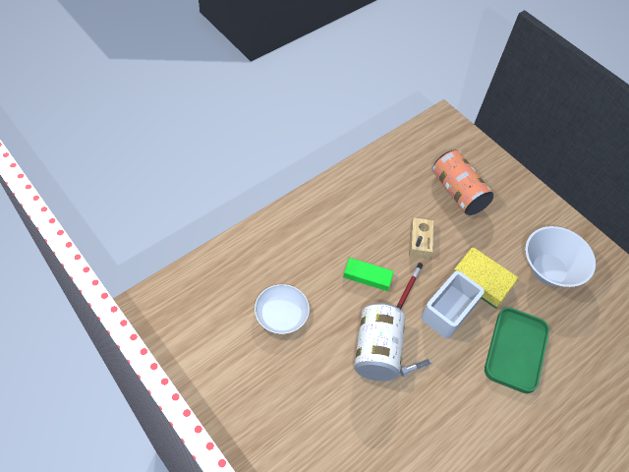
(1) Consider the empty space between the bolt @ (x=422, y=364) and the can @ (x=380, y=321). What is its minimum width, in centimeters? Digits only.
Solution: 1.0
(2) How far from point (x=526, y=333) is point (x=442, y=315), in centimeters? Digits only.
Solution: 16.7
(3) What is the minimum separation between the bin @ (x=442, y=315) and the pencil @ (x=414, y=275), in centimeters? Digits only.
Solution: 3.7
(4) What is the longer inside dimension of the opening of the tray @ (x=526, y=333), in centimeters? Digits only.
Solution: 13.6
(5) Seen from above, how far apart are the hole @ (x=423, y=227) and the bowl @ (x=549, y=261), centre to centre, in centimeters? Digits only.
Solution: 24.8
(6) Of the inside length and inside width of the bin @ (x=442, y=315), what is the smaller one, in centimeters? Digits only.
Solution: 4.8
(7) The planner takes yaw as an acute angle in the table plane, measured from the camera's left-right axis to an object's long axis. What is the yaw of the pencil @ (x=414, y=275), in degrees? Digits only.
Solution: 62
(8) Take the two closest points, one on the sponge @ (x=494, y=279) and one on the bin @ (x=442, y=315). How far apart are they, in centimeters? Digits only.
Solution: 0.9
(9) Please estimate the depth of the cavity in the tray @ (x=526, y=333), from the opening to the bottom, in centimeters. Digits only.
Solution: 1.0
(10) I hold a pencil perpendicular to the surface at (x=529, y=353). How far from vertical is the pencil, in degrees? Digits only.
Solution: 0
